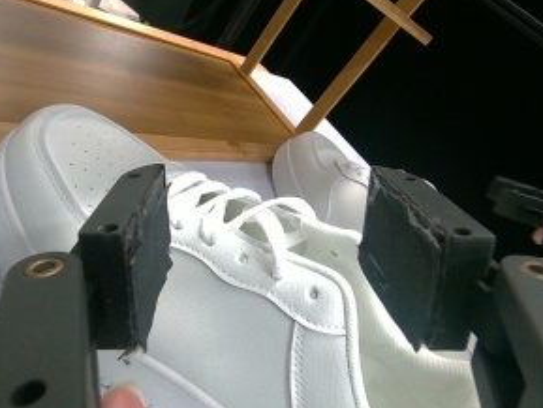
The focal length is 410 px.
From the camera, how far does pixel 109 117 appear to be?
1.054 ft

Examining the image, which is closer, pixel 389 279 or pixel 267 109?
pixel 389 279

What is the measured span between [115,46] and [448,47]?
1.121m

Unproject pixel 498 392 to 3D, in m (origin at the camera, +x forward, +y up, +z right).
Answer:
(0.072, -0.032, 0.038)

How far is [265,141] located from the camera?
47.6 cm

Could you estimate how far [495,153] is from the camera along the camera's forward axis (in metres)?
1.206

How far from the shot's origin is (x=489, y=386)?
0.073 meters

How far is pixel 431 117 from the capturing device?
4.219 ft

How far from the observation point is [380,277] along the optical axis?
4.25 inches

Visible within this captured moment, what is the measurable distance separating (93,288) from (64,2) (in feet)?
1.438

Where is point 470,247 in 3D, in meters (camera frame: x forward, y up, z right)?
(0.080, -0.008, 0.038)

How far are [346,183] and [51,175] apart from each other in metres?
0.252

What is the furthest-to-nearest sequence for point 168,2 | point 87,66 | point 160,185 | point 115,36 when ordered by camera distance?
point 168,2, point 115,36, point 87,66, point 160,185

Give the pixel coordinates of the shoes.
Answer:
[239, 288]

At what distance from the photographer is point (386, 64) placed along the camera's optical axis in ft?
4.415

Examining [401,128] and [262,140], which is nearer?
[262,140]

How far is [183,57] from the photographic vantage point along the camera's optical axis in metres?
0.506

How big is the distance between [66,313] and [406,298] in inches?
2.79
